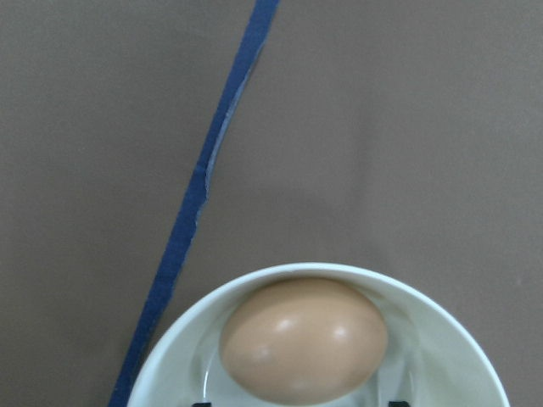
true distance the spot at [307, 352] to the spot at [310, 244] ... 5 cm
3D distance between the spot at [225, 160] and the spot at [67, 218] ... 7 cm
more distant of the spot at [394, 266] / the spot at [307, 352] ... the spot at [394, 266]
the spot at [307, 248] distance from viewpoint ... 17 cm
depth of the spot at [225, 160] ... 17 cm
